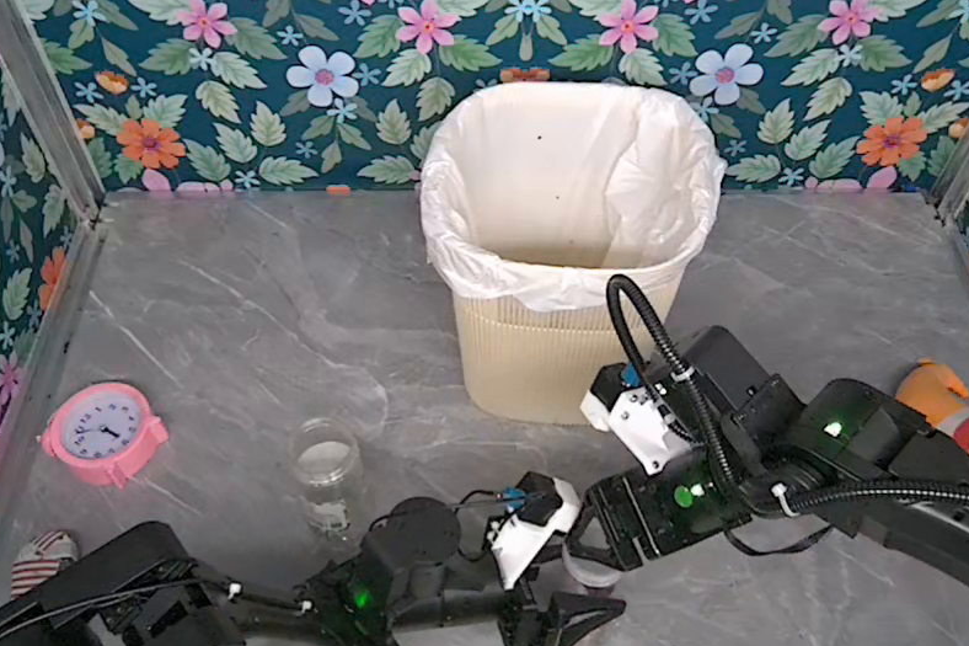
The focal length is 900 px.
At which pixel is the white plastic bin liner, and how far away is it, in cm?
(563, 196), 98.4 cm
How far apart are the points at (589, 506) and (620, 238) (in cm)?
36.0
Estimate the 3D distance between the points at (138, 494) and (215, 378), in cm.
15.4
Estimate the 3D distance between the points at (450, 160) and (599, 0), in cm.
33.0
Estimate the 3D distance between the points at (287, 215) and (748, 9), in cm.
63.5
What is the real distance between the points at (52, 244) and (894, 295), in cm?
109.7
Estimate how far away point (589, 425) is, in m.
0.719
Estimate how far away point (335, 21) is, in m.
1.055
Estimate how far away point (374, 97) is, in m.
1.143
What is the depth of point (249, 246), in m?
1.177
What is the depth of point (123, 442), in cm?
96.0
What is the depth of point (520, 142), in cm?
94.7
